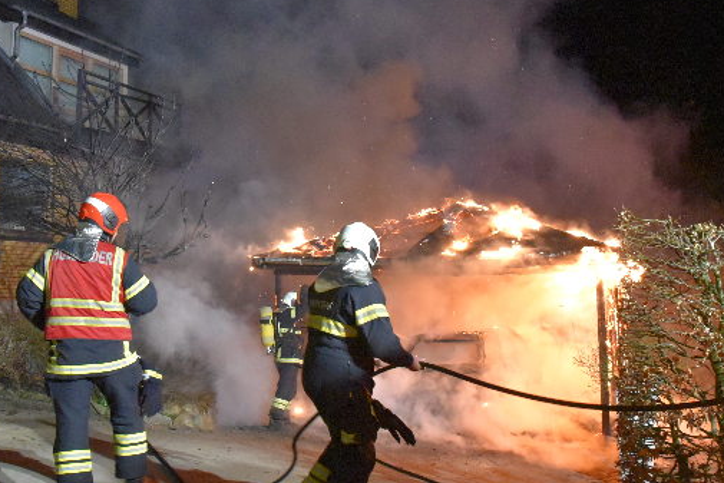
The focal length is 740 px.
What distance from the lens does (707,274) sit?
4.21 meters

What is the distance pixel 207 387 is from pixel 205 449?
3.03 meters

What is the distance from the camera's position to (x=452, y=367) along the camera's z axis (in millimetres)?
12058

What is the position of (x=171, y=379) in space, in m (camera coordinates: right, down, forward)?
(-2.45, 1.76, 9.39)

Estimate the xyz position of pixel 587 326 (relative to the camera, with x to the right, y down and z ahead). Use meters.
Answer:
(4.11, 1.54, 13.72)

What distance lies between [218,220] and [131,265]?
33.3ft

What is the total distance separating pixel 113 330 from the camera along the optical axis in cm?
402

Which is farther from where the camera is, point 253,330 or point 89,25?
point 89,25

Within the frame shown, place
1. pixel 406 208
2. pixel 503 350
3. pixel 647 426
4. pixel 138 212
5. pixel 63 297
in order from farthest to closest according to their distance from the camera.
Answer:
pixel 406 208, pixel 503 350, pixel 138 212, pixel 647 426, pixel 63 297

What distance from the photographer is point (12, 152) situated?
10.8 meters

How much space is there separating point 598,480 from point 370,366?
5.10 metres

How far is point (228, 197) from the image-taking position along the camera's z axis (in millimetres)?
14832

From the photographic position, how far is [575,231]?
13.6 meters

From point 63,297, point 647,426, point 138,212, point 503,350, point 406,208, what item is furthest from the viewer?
point 406,208

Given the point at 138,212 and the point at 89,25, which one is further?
the point at 89,25

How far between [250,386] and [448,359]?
3.48 m

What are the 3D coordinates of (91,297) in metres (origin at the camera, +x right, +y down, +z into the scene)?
(-1.48, 0.31, 3.98)

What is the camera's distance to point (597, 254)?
10880 mm

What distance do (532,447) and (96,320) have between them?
7.41m

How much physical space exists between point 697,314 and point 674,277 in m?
0.27

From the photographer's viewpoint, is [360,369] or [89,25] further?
[89,25]

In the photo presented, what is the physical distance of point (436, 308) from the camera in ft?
45.8

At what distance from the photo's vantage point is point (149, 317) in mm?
10408
